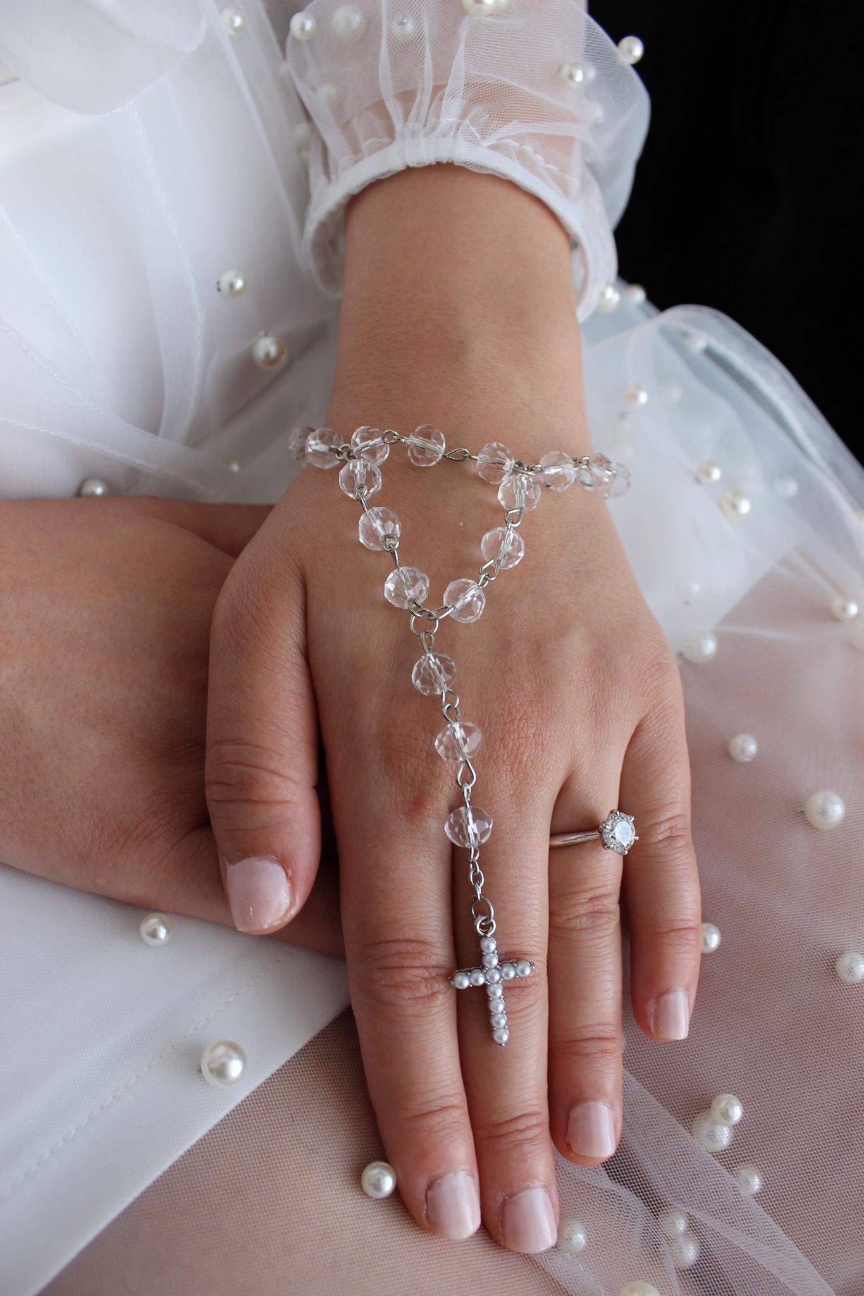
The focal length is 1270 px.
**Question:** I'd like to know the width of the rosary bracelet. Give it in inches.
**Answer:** 2 in

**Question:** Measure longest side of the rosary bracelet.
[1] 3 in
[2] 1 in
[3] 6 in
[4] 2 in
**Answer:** [3] 6 in

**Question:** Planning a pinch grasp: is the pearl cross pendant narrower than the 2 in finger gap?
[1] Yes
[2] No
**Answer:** [1] Yes

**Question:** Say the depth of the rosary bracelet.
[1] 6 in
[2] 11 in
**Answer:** [2] 11 in

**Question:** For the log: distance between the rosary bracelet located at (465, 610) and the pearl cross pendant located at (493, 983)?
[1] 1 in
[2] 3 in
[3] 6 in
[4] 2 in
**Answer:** [2] 3 in

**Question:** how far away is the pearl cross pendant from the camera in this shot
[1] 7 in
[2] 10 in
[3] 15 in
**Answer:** [2] 10 in

